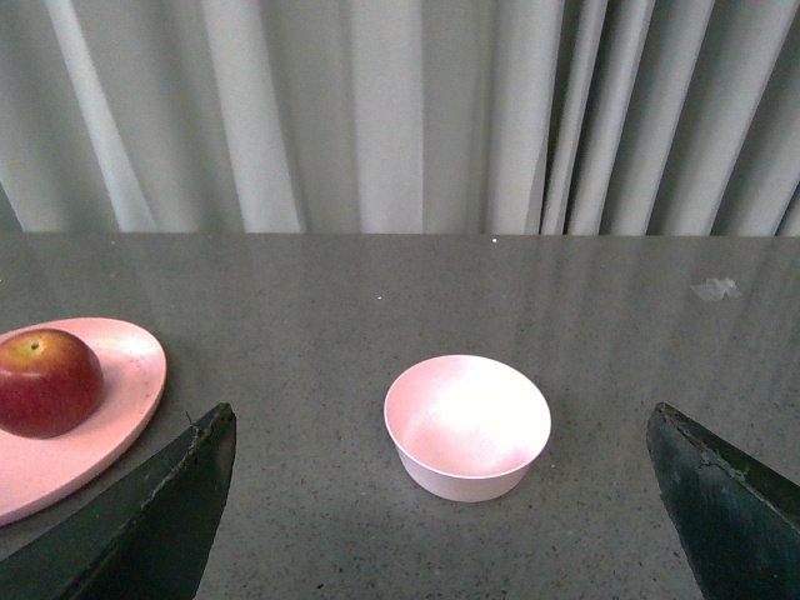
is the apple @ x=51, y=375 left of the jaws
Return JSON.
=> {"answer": true}
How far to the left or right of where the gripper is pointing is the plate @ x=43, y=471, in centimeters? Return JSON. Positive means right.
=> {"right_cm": -27.1}
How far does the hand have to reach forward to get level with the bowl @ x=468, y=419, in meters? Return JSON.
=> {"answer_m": 0.236}
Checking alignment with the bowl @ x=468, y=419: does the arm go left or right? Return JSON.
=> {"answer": "right"}
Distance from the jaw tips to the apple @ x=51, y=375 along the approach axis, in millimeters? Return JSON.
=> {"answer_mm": 221}
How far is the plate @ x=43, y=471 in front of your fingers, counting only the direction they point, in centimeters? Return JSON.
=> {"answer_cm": 17.5}
